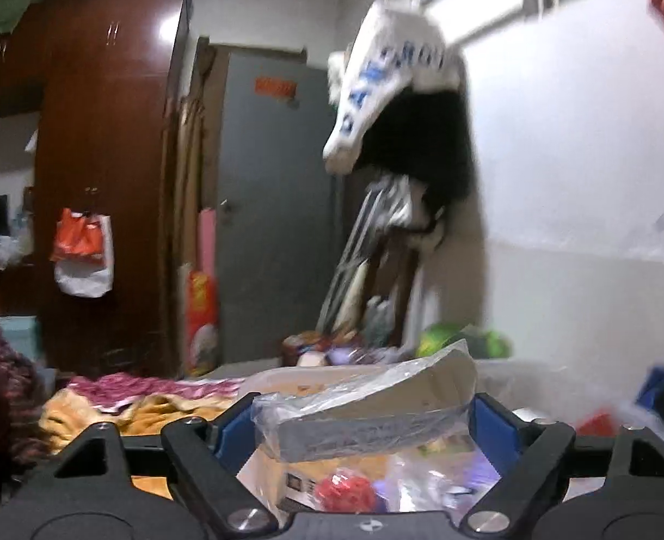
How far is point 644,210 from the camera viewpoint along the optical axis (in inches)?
25.56

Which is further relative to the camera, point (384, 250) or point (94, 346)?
point (94, 346)

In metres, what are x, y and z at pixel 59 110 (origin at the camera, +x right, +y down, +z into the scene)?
(-1.531, -0.917, 1.755)

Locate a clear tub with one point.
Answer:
[313, 379]

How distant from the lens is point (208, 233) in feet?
8.122

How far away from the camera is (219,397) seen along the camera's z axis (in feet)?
3.412

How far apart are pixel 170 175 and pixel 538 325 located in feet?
6.874

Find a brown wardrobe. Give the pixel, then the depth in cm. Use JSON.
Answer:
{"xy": [96, 166], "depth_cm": 188.5}

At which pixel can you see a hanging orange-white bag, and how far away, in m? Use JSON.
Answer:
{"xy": [82, 254], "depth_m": 1.849}

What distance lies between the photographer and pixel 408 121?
1158 millimetres

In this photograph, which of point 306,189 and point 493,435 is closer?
point 493,435

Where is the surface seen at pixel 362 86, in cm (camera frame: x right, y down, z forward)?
(7.7, -51.7, 105.4)

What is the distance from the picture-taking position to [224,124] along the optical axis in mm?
2367

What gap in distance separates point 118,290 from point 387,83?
1.745 meters

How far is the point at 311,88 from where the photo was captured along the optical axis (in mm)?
2490

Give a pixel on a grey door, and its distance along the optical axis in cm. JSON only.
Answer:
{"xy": [270, 204], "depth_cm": 254.3}

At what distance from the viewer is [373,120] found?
1.051 metres

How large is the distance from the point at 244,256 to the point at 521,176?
1854mm

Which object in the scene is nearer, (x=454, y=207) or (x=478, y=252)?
(x=478, y=252)

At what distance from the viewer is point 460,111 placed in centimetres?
124.9

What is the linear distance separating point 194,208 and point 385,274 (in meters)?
1.362

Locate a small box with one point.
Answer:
[294,488]
